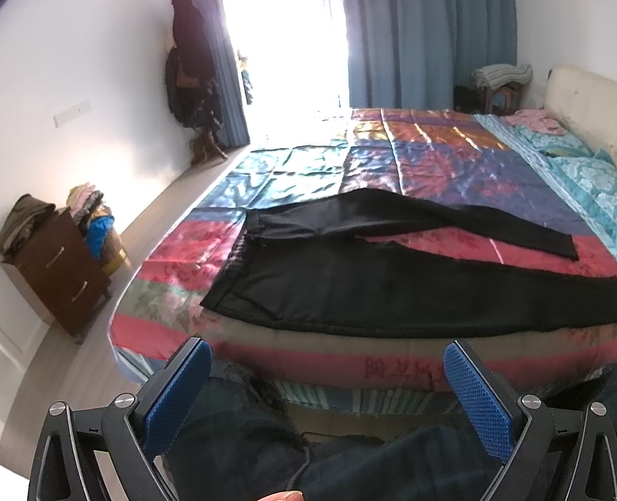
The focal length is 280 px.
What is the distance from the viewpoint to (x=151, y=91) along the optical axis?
1.838 metres

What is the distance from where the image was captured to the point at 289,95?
2976 mm

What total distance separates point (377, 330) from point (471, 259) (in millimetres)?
262

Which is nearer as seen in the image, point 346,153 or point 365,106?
point 346,153

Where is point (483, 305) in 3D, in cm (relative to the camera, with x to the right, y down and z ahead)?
(29.8, 9.2, 40.3)

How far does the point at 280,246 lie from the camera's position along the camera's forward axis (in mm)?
585

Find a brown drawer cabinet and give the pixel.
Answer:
(57, 274)

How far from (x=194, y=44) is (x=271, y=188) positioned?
208.1cm

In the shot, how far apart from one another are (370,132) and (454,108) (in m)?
1.481

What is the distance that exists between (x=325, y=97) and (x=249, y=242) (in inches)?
111.23

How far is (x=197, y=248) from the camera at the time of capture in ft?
2.156

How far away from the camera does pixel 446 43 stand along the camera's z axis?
5.639 ft

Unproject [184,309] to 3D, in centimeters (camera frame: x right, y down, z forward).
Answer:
(-24.2, 11.2, 49.4)

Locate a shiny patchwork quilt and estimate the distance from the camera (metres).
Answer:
[401, 161], 0.937 metres

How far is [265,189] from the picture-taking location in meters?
0.854

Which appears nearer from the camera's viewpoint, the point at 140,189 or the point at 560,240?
the point at 560,240

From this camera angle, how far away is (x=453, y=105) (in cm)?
204.3

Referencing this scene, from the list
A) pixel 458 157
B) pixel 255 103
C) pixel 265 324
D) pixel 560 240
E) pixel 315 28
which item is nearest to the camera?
pixel 265 324

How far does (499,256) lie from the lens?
496mm
